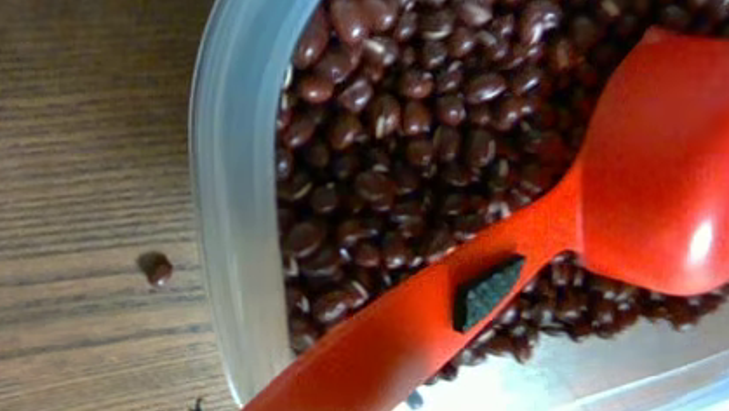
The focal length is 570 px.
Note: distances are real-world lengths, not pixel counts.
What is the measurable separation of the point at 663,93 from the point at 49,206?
0.459 ft

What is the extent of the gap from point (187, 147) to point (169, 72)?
0.062 ft

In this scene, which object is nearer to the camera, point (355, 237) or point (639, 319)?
point (355, 237)

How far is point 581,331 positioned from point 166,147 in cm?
11.5

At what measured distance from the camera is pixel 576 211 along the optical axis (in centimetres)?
12.0

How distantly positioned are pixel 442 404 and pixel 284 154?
141 millimetres

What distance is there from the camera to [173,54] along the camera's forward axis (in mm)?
137

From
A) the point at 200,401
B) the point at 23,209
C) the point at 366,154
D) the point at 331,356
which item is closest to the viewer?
the point at 331,356

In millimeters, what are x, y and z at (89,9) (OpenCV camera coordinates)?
(-62, -44, 128)

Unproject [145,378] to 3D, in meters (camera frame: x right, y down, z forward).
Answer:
(-0.064, 0.051, 0.160)

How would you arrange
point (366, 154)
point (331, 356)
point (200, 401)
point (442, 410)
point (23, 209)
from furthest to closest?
point (442, 410)
point (200, 401)
point (23, 209)
point (366, 154)
point (331, 356)

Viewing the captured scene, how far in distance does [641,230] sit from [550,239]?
0.018 metres

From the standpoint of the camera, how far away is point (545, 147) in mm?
118

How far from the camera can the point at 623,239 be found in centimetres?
11.8

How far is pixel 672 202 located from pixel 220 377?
0.427ft

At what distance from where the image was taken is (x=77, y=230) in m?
0.141

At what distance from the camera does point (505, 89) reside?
115 millimetres

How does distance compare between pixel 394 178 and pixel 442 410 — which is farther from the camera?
pixel 442 410

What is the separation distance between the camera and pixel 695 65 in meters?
0.113

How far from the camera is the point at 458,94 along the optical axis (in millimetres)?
112

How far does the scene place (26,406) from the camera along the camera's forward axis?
15.0cm

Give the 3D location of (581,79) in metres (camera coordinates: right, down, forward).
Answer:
(0.044, -0.026, 0.118)

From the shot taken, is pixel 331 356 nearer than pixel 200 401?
Yes
